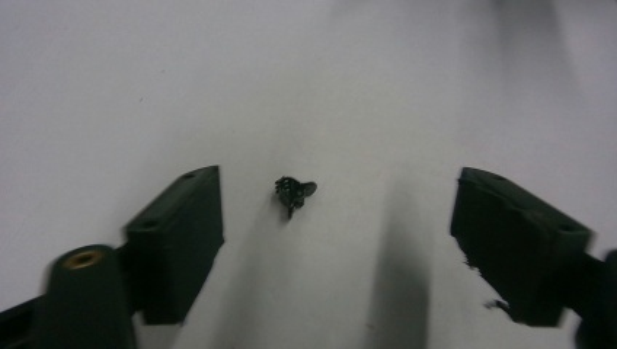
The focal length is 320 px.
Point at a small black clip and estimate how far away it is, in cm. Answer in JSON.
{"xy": [294, 191], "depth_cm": 12.0}
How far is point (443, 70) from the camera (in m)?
0.168
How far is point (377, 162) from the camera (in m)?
0.138
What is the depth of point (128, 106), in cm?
14.9
